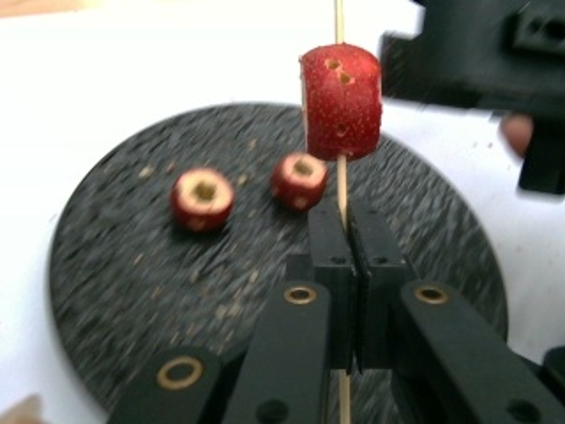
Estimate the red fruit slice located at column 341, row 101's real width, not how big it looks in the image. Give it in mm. 19 millimetres
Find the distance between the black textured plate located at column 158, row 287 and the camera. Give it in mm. 162 millimetres
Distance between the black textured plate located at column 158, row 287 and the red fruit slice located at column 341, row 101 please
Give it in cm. 11.6 centimetres
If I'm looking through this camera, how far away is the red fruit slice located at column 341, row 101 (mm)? 92 millimetres
